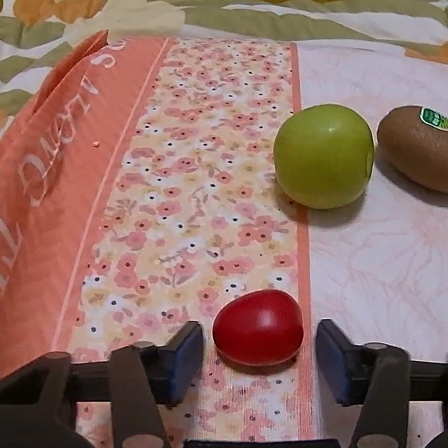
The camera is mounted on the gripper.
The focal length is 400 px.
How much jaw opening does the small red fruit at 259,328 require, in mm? 35 millimeters.
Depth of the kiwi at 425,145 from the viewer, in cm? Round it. 20 centimeters.
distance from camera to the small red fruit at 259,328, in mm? 148 millimeters.
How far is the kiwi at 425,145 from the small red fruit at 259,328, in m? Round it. 0.13 meters.
